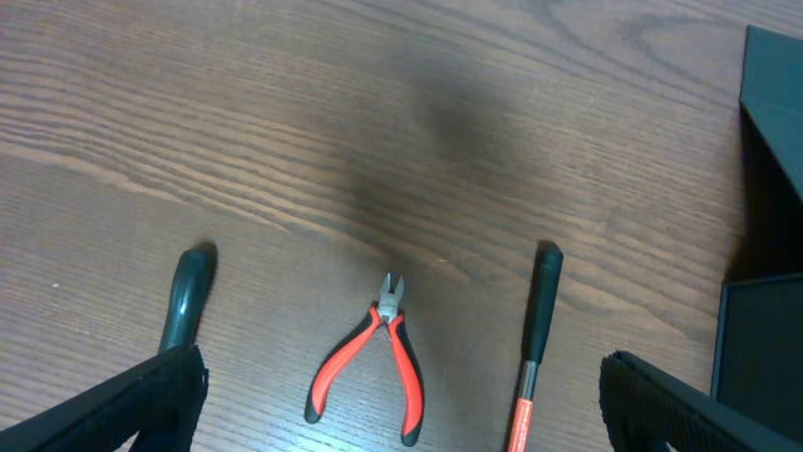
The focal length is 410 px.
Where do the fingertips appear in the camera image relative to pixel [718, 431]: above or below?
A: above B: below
A
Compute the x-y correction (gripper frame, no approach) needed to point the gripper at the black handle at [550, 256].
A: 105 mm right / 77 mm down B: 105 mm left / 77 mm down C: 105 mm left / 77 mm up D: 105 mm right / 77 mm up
A
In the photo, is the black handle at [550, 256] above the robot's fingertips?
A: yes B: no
A
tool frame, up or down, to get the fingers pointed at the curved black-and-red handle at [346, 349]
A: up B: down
B
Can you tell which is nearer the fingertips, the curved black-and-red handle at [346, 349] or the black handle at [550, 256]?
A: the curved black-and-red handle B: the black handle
A
